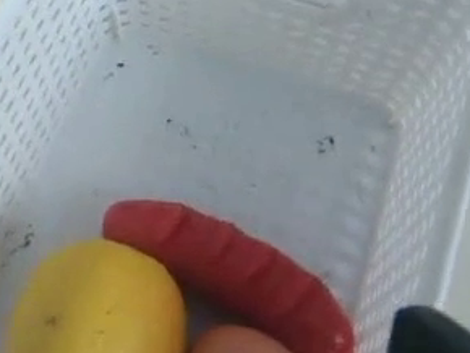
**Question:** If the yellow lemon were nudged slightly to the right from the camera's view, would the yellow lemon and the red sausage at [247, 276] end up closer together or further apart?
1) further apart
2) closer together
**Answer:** 2) closer together

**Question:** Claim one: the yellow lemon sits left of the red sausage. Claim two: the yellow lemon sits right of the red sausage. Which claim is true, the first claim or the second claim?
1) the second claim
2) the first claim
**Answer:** 2) the first claim

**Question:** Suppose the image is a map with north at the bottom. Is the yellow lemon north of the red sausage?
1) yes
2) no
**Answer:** 1) yes

